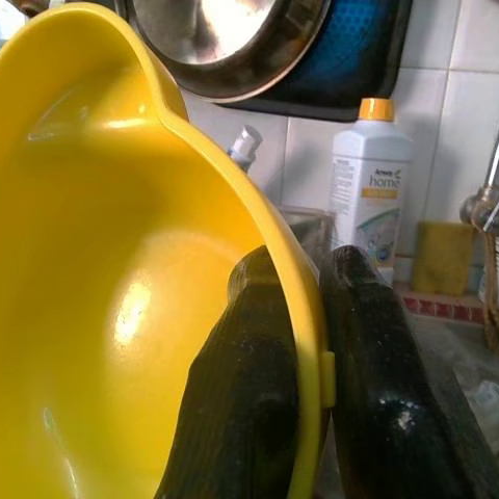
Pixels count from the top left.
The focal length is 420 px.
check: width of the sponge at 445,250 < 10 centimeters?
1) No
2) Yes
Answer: 2)
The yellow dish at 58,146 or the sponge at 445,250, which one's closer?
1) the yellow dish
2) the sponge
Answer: 1)
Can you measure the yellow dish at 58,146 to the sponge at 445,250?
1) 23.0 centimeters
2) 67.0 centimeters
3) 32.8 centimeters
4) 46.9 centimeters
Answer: 4)
